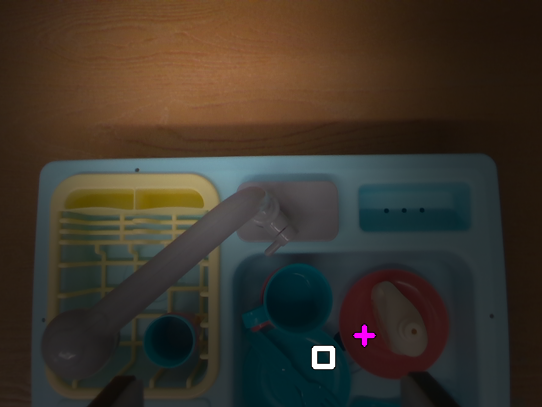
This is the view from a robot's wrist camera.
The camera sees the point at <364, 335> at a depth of 47.6 centimeters.
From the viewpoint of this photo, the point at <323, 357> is 47.7 centimeters away.
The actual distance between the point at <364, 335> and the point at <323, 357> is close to 4.3 centimeters.
